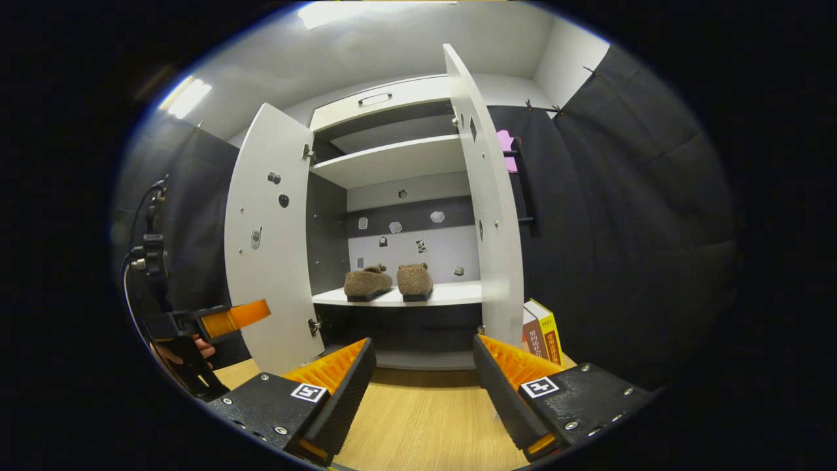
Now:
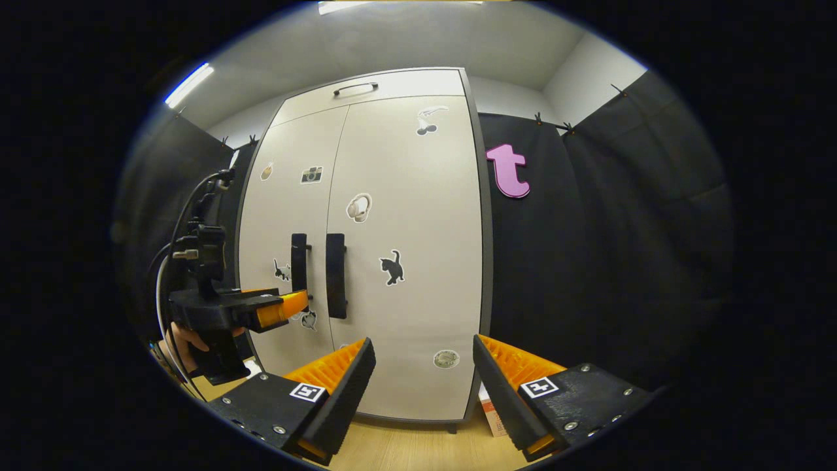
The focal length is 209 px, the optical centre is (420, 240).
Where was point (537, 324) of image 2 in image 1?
[556, 285]
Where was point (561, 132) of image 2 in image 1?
[551, 114]
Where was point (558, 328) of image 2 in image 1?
[576, 288]
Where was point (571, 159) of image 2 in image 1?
[563, 137]
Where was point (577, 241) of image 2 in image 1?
[579, 207]
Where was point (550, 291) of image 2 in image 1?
[562, 254]
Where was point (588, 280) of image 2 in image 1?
[596, 242]
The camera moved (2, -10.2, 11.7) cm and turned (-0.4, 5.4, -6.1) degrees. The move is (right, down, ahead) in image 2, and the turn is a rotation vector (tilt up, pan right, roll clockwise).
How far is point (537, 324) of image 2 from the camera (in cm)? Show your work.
Same point in image 1: (556, 285)
Lens distortion: too large to triangulate
Depth by eye ≈ 65.7 cm
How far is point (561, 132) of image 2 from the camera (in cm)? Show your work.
Same point in image 1: (551, 114)
Lens distortion: too large to triangulate
Depth by eye ≈ 73.9 cm
